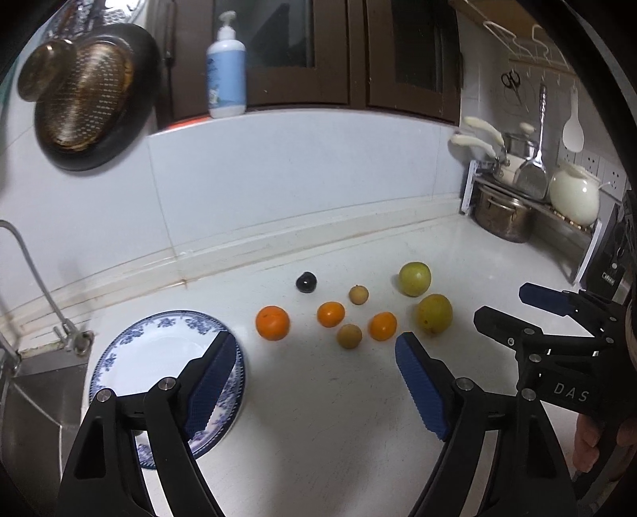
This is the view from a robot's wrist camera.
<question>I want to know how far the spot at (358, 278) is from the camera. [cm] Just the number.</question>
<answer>37.9</answer>
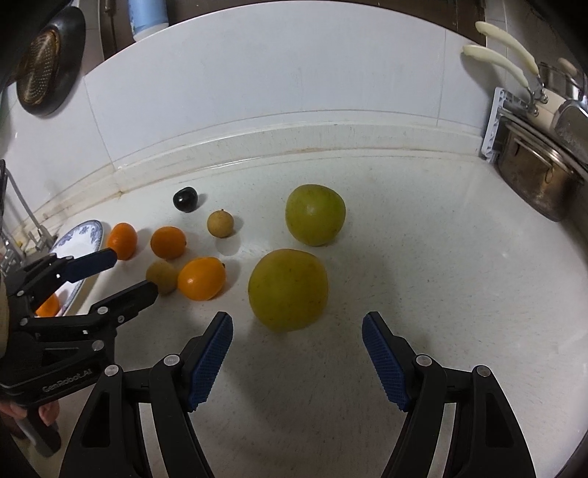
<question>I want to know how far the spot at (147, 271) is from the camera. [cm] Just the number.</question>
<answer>15.8</answer>
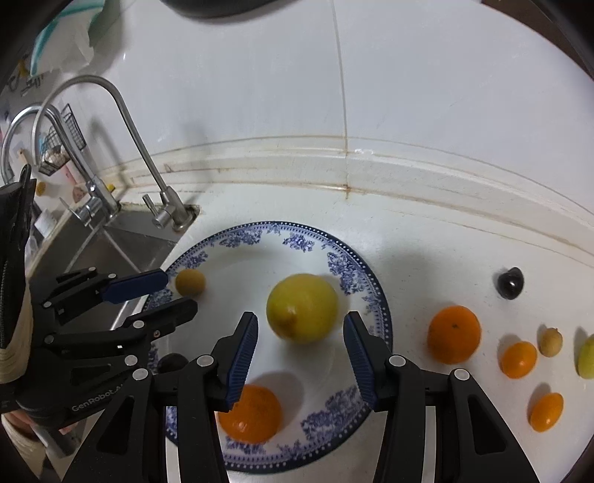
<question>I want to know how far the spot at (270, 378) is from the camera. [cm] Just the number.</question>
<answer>14.3</answer>
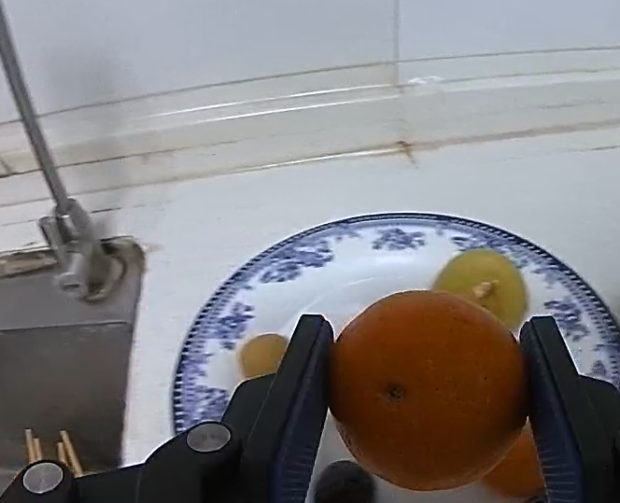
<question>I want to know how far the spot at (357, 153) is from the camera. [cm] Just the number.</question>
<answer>40.5</answer>
